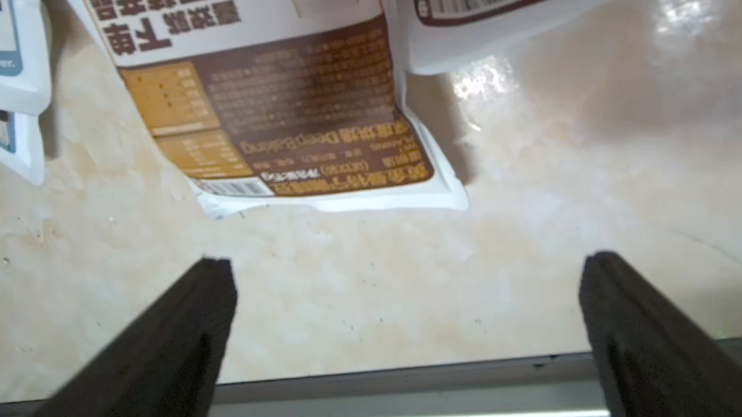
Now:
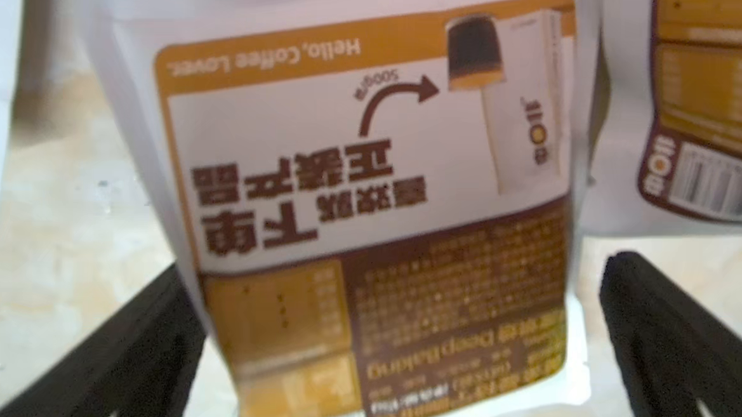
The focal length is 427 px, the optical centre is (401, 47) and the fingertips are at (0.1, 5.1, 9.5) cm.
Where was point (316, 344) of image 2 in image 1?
[195, 122]
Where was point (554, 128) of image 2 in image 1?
out of view
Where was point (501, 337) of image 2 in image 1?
[344, 139]
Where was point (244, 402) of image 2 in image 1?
[167, 155]
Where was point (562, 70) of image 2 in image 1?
out of view
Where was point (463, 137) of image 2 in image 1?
out of view
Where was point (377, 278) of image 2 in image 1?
[221, 79]
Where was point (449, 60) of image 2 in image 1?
out of view
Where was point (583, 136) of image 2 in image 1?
out of view
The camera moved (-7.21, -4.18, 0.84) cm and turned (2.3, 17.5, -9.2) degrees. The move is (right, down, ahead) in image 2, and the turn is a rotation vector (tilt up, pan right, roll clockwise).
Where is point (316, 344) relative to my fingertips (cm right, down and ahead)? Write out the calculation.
In image 1: (195, 122)
Lens distortion: small
With the camera's turn undone = (195, 122) rotated by (-2.3, -17.5, 9.2) degrees = (-18, 106)
Parallax in x = -18 − 316 = -334 px
Pixels from centre = -18 − 401 = -419 px
Depth = (focal length × move right − pixels from centre × move ahead) ÷ parallax = (427 × (-7.21) − (-419) × 0.84) ÷ (-334) = (-3078.67 − (-351.96)) ÷ (-334) = -2726.71 ÷ (-334) = 8.2 cm
Right of the camera ≈ -1.6 cm
Down from the camera ≈ 5.3 cm
Offset = (right, down, depth) − fingertips = (-1.6, 5.3, 8.2) − (0.1, 5.1, 9.5) = (-1.7, 0.2, -1.3) cm
Would closing now pinch that exact spot? yes
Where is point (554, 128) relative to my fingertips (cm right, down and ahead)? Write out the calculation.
In image 1: out of view, so can't triangulate
Depth by eye ≈ 8.3 cm
Right of the camera = (x − centre x) × depth ÷ focal length = (554 − 401) × 8.3 ÷ 427 = 3.0 cm
Down from the camera = (y − centre y) × depth ÷ focal length = (128 − 47) × 8.3 ÷ 427 = 1.6 cm
Offset = (right, down, depth) − fingertips = (3.0, 1.6, 8.3) − (0.1, 5.1, 9.5) = (2.9, -3.5, -1.2) cm
Would closing now pinch that exact spot? no
